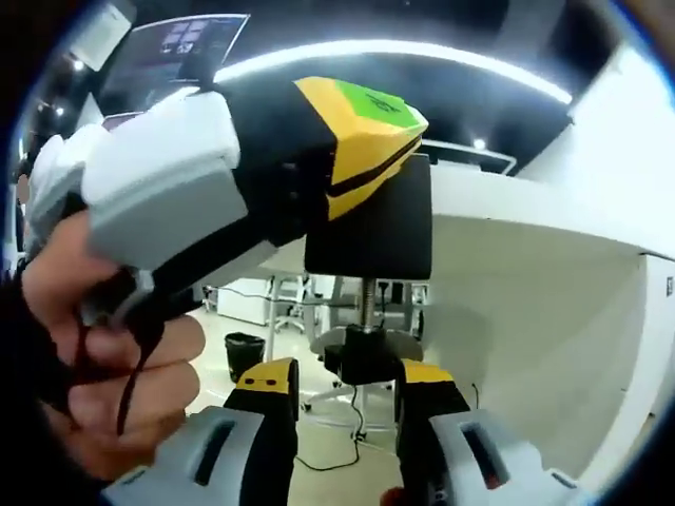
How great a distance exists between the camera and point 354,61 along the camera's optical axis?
1737 mm

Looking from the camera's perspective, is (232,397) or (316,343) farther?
(316,343)

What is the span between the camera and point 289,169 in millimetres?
46

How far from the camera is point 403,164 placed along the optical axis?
87 mm

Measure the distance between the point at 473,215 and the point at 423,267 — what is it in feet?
0.109

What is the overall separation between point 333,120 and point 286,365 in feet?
0.322

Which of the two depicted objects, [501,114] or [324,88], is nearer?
[324,88]

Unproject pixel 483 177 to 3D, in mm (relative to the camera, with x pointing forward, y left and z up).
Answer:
(86, -63, 35)

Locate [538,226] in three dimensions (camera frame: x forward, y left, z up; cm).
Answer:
(8.2, -9.5, 1.4)

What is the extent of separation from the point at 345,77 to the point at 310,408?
9.890 feet

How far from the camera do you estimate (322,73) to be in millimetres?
1925

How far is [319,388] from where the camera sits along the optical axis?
1248 millimetres

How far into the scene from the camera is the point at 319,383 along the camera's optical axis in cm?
132.4

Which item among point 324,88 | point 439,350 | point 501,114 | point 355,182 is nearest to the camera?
point 324,88

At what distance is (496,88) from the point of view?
5.193 ft

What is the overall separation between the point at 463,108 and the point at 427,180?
3.043 meters

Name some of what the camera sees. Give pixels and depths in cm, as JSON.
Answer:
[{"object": "knob", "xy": [364, 364], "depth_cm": 9.2}]

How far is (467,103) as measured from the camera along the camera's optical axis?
2001 mm
